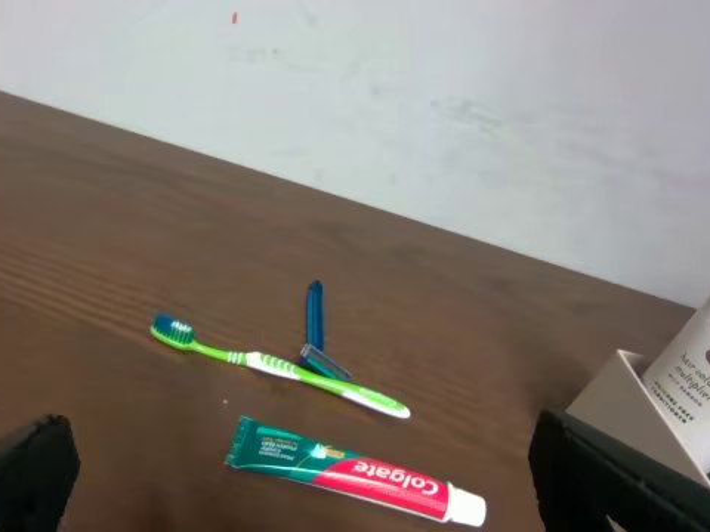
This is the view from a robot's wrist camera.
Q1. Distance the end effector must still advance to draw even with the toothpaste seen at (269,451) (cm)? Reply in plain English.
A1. The axial distance from the jaws to the toothpaste seen at (269,451) is 12.5cm.

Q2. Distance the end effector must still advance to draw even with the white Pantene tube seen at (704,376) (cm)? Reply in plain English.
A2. The axial distance from the jaws to the white Pantene tube seen at (704,376) is 12.5cm.

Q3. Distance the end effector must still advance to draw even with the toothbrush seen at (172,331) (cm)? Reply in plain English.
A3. The axial distance from the jaws to the toothbrush seen at (172,331) is 20.5cm.

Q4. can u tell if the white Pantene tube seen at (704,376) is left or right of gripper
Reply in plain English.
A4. Measured against the claw, the white Pantene tube seen at (704,376) lies right.

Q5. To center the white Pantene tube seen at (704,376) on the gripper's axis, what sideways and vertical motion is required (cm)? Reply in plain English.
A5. To line the gripper up with the white Pantene tube seen at (704,376) in its own frame, it should move 21.3cm right and 8.5cm down.

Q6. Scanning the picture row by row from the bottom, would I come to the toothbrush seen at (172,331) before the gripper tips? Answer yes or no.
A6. No.

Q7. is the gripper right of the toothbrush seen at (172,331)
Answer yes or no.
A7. Yes.

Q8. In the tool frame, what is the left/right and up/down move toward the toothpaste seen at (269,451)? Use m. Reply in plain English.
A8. Aligning the claw with the toothpaste seen at (269,451) in the gripper frame takes 0.012m left and 0.138m down.

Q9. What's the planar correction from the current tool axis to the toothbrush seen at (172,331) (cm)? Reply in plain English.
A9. The sideways and vertical offset from the gripper's axis to the toothbrush seen at (172,331) is 8.1cm left and 11.2cm down.

